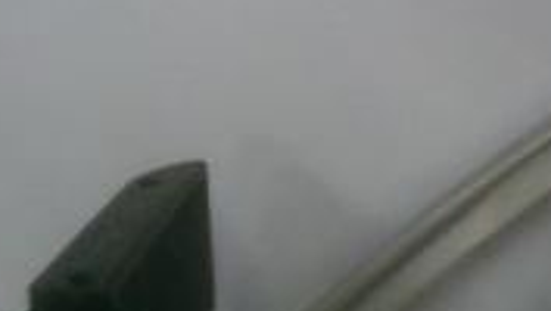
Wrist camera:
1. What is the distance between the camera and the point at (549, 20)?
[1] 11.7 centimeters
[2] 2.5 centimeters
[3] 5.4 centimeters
1
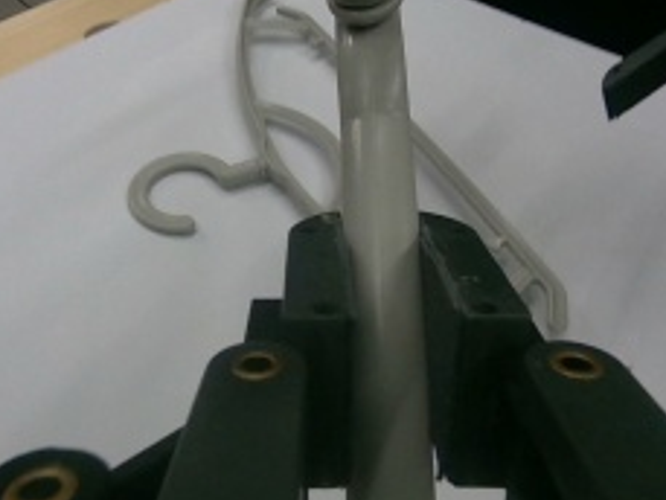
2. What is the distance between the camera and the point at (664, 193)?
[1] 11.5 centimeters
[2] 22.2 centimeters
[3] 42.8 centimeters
3
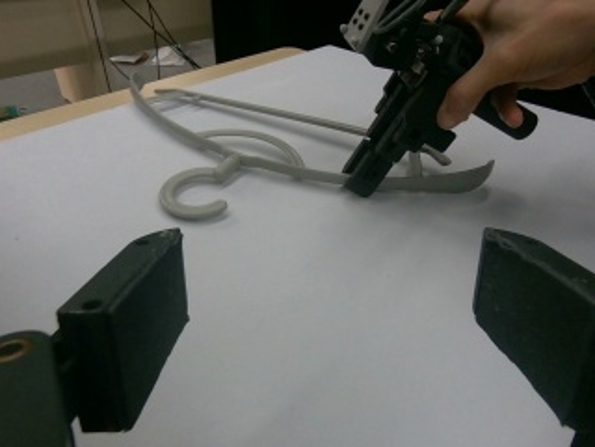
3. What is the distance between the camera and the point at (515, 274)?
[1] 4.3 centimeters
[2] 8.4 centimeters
2
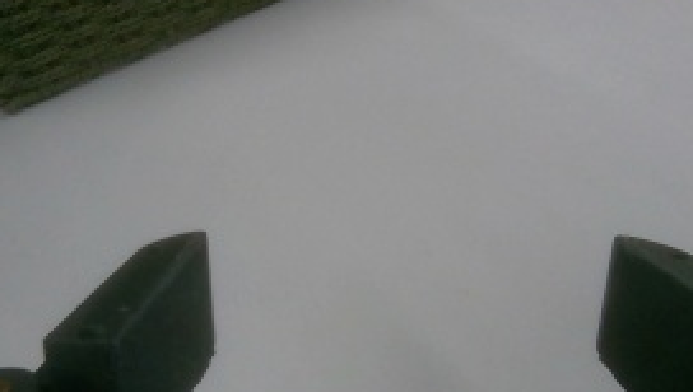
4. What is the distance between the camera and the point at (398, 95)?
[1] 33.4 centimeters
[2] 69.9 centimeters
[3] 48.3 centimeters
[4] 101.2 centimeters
1
